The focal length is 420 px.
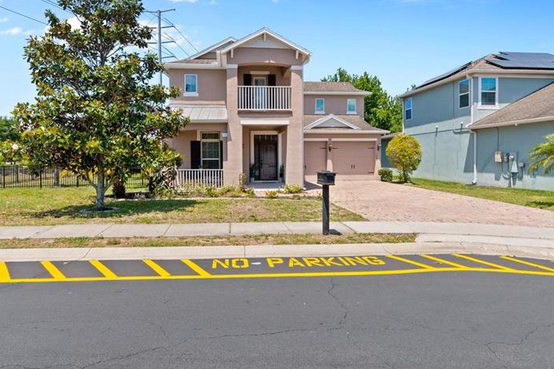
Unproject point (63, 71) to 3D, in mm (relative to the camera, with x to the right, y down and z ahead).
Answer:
(-6261, -3302, 11894)

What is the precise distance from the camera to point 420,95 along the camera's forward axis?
29550 mm

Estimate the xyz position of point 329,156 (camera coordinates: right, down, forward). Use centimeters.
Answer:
(339, -184, 2711)

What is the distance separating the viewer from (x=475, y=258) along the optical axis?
8.19m

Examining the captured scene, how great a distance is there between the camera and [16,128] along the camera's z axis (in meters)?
11.6

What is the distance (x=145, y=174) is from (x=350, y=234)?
6959 millimetres

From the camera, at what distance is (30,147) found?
37.5 ft

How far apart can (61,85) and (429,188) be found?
17.5m

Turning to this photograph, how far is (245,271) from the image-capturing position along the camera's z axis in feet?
22.8

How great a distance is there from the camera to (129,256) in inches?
307

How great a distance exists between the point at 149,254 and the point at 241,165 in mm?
11509

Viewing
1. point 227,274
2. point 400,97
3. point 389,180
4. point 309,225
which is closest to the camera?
point 227,274

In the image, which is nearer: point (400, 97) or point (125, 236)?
point (125, 236)

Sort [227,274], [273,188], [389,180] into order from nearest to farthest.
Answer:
[227,274] < [273,188] < [389,180]

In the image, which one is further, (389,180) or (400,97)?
(400,97)

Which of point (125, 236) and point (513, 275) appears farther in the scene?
point (125, 236)

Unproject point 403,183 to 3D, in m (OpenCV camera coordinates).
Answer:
(7.61, -0.09, 25.42)

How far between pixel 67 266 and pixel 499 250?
27.2 ft

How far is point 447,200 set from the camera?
1631 cm

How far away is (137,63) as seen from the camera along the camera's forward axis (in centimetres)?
1254

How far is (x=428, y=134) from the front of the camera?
1138 inches

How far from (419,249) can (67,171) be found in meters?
10.8

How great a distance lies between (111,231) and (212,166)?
39.1 ft
